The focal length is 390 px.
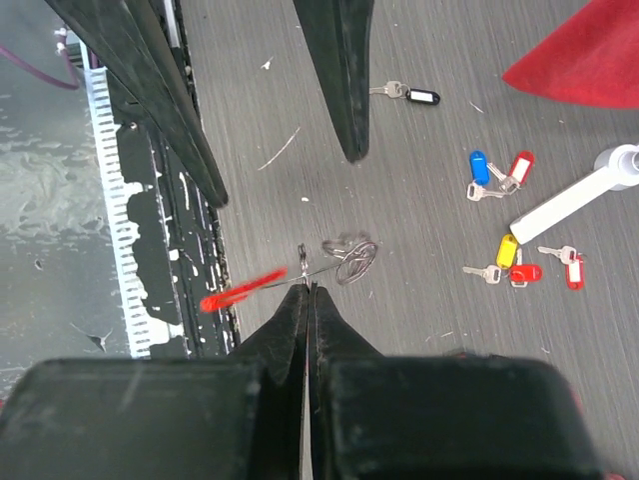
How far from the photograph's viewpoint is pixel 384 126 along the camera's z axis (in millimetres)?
526

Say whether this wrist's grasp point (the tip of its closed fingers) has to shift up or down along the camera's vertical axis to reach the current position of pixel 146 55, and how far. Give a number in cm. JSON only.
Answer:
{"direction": "up", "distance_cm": 6.4}

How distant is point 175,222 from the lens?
0.501m

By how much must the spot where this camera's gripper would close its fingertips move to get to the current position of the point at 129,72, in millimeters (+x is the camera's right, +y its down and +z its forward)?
(-44, -61, -52)

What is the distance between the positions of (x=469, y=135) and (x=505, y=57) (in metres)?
0.126

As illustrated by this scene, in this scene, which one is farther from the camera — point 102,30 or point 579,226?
point 579,226

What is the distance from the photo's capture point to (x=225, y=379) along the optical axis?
0.109 feet

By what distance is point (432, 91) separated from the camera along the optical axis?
0.533m

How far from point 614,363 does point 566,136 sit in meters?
0.315

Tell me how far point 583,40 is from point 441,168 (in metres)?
0.216

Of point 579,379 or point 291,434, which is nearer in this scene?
point 291,434

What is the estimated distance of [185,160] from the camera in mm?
116

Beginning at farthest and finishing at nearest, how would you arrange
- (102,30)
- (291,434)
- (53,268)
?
(53,268), (102,30), (291,434)

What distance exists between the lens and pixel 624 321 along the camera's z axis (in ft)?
1.727

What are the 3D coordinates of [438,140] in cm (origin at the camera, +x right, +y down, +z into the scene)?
(16.9, -14.0, 52.9)

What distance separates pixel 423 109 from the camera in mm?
531

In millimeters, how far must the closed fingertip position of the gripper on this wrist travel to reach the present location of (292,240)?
362

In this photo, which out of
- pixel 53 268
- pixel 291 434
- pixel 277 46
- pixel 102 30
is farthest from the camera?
pixel 277 46

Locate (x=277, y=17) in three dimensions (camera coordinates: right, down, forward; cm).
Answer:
(-5.0, -30.8, 52.9)

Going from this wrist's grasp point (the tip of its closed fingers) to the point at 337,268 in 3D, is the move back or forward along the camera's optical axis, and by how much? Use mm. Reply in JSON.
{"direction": "forward", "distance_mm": 360}

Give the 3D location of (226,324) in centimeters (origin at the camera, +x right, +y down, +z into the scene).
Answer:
(-11.1, 10.1, 49.6)

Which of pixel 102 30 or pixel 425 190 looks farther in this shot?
pixel 425 190

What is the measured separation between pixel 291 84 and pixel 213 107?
108mm

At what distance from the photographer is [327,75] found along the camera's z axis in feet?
0.422

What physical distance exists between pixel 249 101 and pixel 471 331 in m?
0.423

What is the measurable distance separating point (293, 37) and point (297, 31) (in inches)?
0.40

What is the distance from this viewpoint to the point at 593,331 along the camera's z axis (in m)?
0.523
